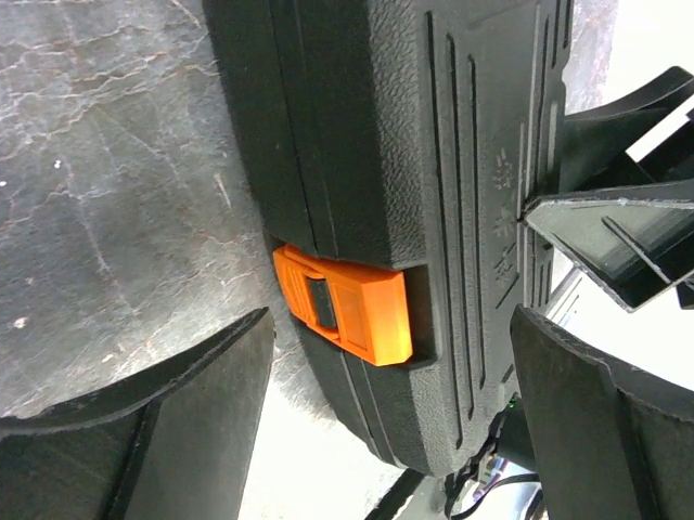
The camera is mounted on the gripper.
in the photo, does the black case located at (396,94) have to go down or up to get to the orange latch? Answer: down
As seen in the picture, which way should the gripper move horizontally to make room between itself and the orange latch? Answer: right
